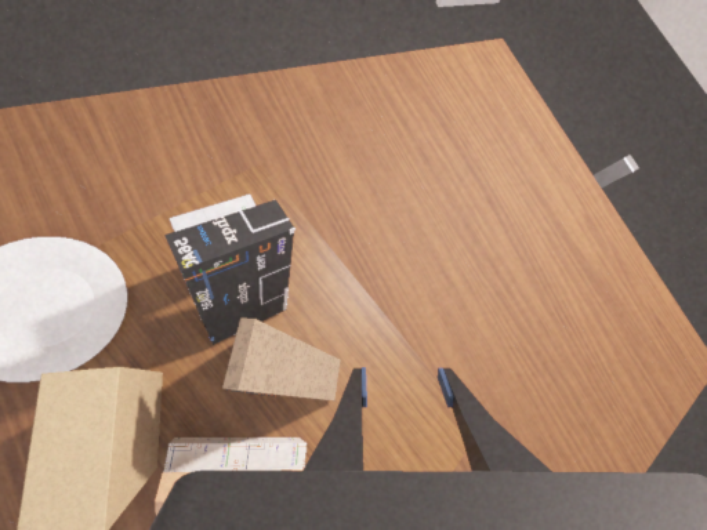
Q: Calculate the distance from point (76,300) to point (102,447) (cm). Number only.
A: 23.1
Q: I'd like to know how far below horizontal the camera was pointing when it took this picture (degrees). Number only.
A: 63
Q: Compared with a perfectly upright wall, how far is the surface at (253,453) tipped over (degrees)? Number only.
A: 90
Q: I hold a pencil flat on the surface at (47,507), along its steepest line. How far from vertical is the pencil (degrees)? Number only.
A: 90
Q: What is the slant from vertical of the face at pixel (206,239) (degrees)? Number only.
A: 75
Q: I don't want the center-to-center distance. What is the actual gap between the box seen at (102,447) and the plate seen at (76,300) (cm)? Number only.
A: 3.1
